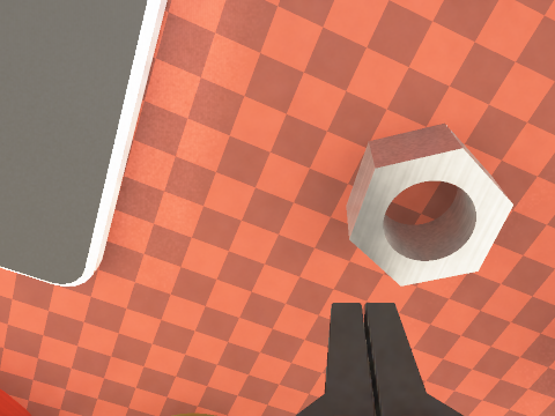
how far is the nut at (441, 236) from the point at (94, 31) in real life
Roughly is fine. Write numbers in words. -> Ninety-one millimetres
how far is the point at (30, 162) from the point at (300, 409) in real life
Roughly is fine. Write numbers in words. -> One hundred twelve millimetres
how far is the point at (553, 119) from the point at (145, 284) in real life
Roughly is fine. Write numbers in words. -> One hundred seventeen millimetres
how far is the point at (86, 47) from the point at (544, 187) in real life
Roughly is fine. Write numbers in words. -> One hundred twelve millimetres
